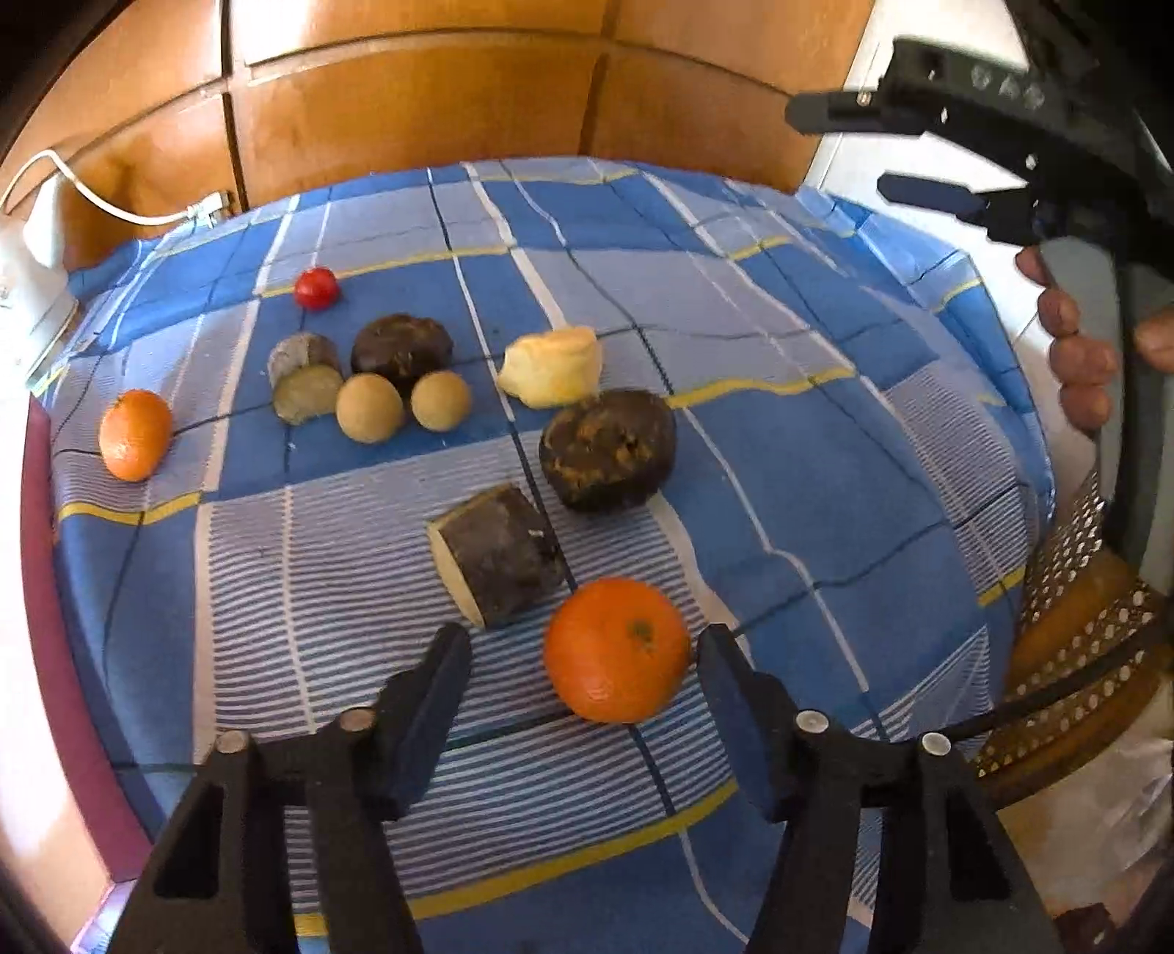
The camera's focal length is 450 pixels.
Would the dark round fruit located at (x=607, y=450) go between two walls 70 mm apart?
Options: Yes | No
Yes
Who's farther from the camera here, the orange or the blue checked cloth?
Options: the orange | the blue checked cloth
the blue checked cloth
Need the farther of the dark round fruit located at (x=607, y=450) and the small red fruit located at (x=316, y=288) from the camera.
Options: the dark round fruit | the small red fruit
the small red fruit
